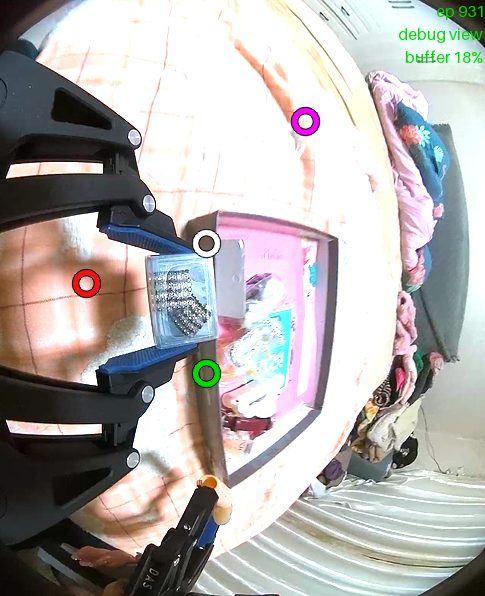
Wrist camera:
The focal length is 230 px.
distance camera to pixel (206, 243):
164 mm
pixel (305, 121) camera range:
252 mm
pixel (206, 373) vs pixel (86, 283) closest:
Pixel (86, 283)
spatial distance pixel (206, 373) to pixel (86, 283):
120 mm
